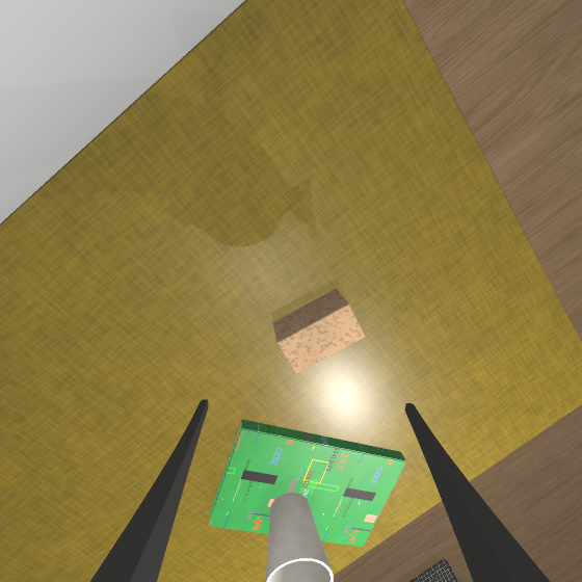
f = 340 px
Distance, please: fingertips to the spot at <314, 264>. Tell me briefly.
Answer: 221 millimeters, roughly.
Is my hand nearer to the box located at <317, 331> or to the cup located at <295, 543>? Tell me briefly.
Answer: My pick is the box.
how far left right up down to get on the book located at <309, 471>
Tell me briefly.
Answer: Move 15 millimeters right and 250 millimeters down to align with the book located at <309, 471>.
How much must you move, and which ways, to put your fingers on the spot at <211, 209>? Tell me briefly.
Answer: Shift 85 millimeters left, 66 millimeters up and 210 millimeters forward.
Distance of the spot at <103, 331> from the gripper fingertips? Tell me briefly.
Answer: Around 285 millimeters, I'd say.
